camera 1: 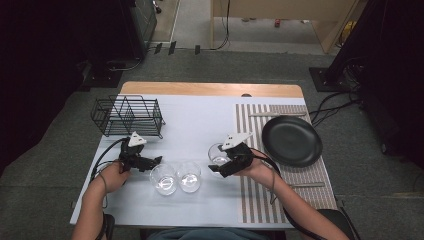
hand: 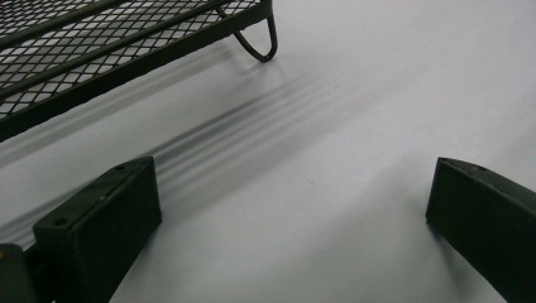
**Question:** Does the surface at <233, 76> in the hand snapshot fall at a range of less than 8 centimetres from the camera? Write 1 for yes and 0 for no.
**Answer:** 0

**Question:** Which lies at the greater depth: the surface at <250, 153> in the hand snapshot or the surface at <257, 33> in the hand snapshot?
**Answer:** I think the surface at <257, 33> in the hand snapshot.

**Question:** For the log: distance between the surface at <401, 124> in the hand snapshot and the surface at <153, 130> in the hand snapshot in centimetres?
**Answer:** It's about 10.2 centimetres.

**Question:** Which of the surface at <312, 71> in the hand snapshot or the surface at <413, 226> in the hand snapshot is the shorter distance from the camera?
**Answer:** Closer: the surface at <413, 226> in the hand snapshot

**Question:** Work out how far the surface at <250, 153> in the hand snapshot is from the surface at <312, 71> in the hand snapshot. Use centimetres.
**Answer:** 4.9 centimetres or so.

